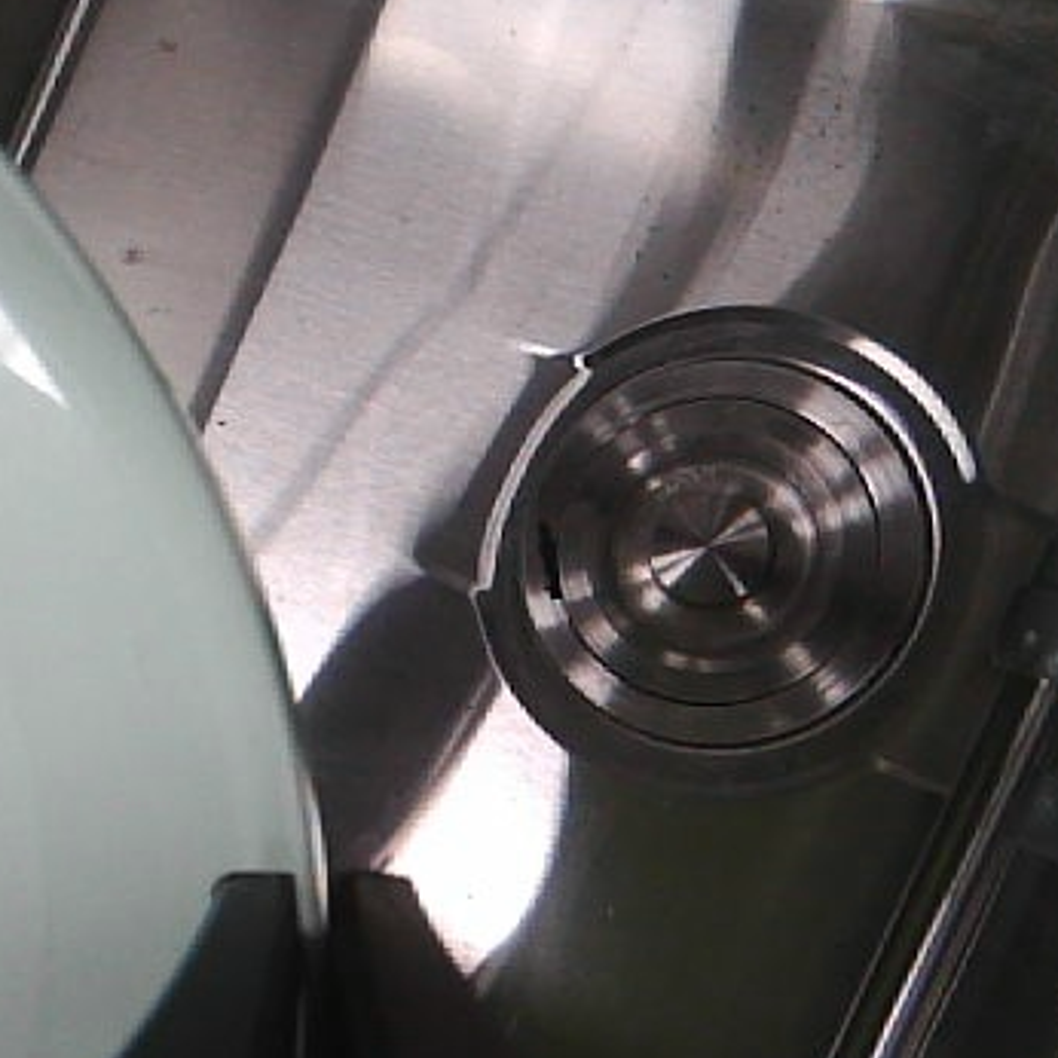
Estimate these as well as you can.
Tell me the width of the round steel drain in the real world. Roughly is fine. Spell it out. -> Eleven centimetres.
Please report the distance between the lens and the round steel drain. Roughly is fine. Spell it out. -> Forty-one centimetres.
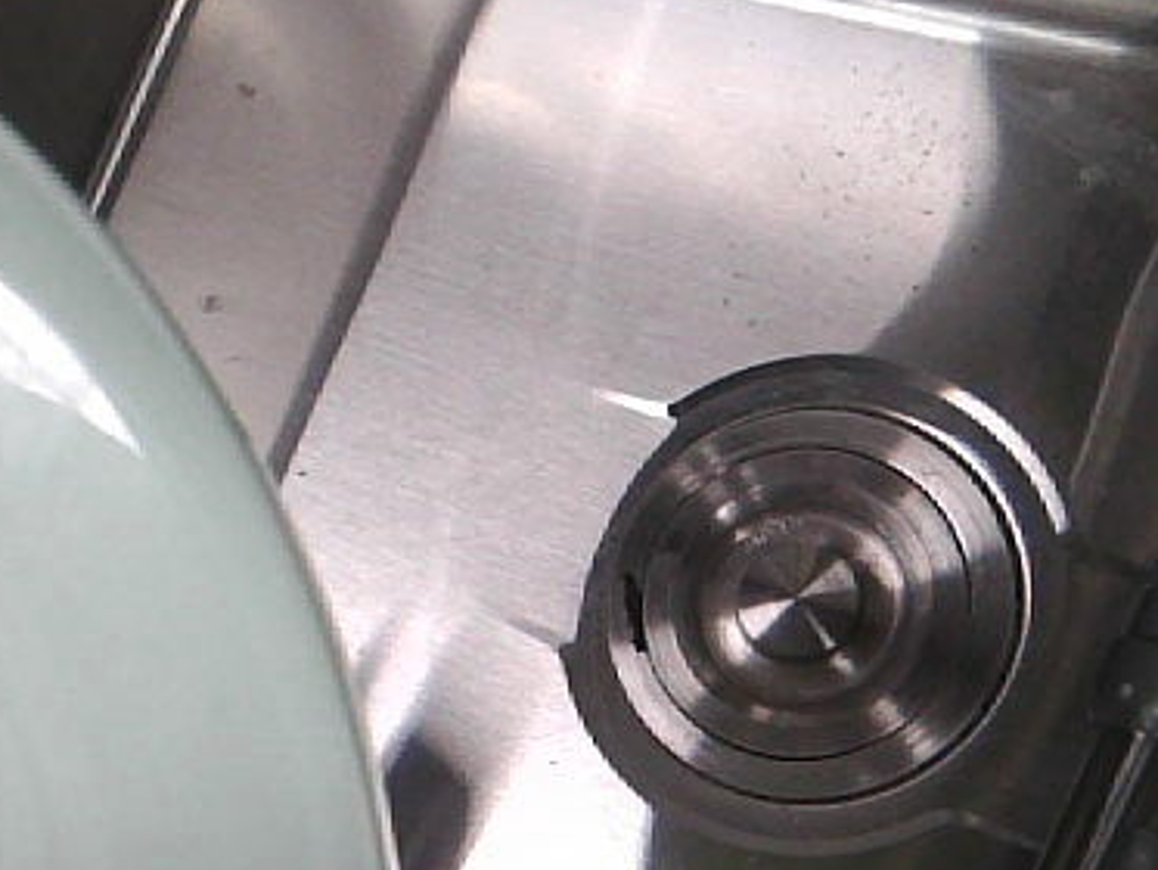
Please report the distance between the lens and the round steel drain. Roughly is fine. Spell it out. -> Forty centimetres.
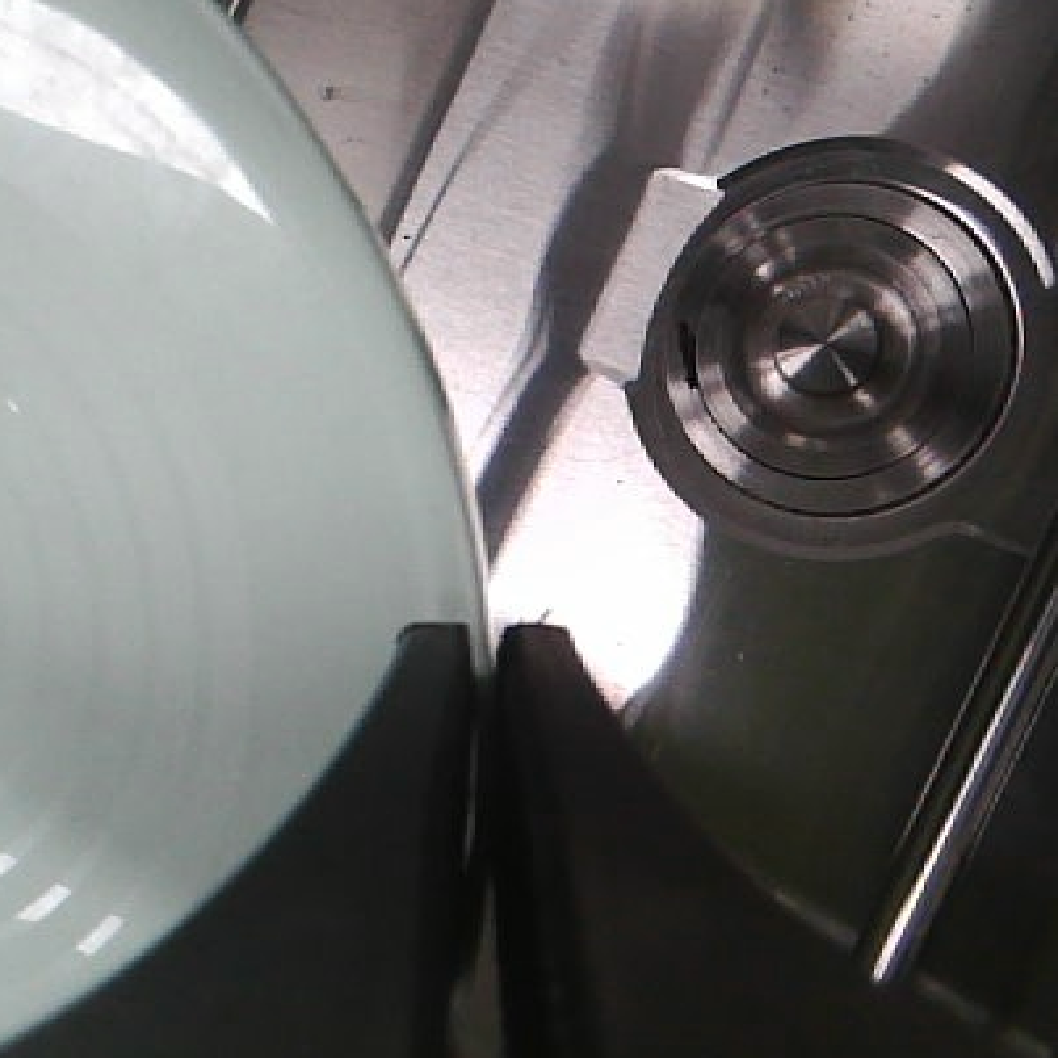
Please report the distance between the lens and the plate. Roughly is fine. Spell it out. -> Fifteen centimetres.
